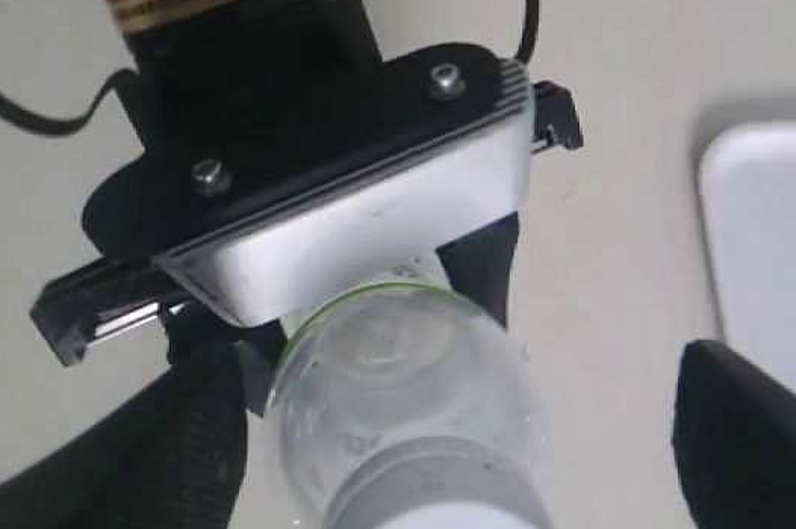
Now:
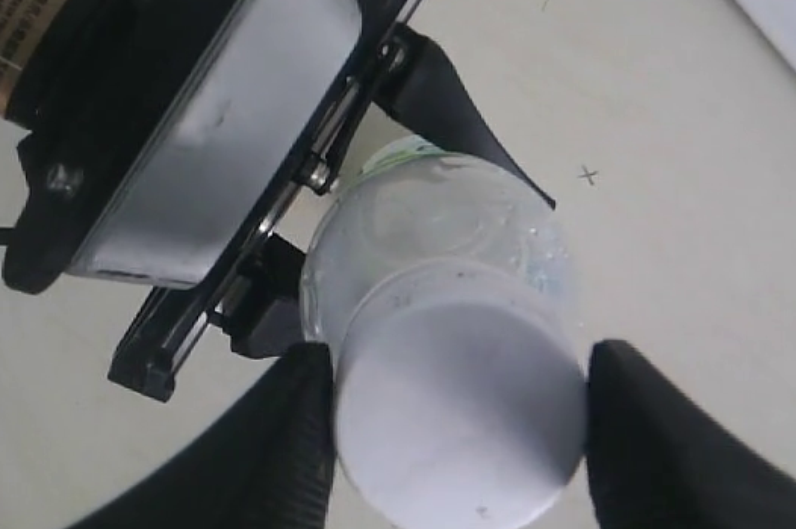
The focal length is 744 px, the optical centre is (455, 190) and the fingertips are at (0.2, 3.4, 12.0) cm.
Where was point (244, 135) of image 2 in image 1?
[386, 235]
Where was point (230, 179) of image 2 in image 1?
[347, 262]
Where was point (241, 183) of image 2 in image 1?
[351, 270]
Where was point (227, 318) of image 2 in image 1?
[175, 322]
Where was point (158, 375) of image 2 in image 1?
[75, 337]
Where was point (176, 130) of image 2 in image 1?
[343, 200]
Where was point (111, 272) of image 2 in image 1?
[193, 281]
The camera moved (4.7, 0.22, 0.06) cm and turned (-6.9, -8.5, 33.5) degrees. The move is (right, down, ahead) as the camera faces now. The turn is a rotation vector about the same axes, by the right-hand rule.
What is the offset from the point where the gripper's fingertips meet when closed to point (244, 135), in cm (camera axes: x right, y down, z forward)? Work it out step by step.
Same point in image 1: (386, 235)
Lens distortion: small
Corrected for the turn = (386, 235) rotated by (6.9, 8.5, -33.5) degrees = (501, 149)
Parallax in x = 501 - 244 = 257 px
Pixels from centre = 501 - 455 = 46 px
Depth = (focal length * move right - pixels from centre * move ahead) / parallax = (744 * 4.7 - 46 * 0.06) / 257 = (3496.8 - 2.76) / 257 = 3494.04 / 257 = 13.6 cm
Right of the camera = (x - centre x) * depth / focal length = (244 - 455) * 13.6 / 744 = -3.9 cm
Down from the camera = (y - centre y) * depth / focal length = (135 - 190) * 13.6 / 744 = -1.0 cm
From the fingertips = (right, down, depth) - fingertips = (-3.9, -1.0, 13.6) - (0.2, 3.4, 12.0) = (-4.1, -4.4, 1.6) cm
If I closed now, would that point be between the fingertips? no
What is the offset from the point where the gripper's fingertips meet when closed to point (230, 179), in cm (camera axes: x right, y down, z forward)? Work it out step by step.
Same point in image 1: (347, 262)
Lens distortion: small
Corrected for the turn = (347, 262) rotated by (6.9, 8.5, -33.5) degrees = (484, 193)
Parallax in x = 484 - 230 = 254 px
Pixels from centre = 484 - 455 = 29 px
Depth = (focal length * move right - pixels from centre * move ahead) / parallax = (744 * 4.7 - 29 * 0.06) / 254 = (3496.8 - 1.74) / 254 = 3495.06 / 254 = 13.8 cm
Right of the camera = (x - centre x) * depth / focal length = (230 - 455) * 13.8 / 744 = -4.2 cm
Down from the camera = (y - centre y) * depth / focal length = (179 - 190) * 13.8 / 744 = -0.2 cm
From the fingertips = (right, down, depth) - fingertips = (-4.2, -0.2, 13.8) - (0.2, 3.4, 12.0) = (-4.4, -3.6, 1.8) cm
If I closed now, would that point be between the fingertips? no
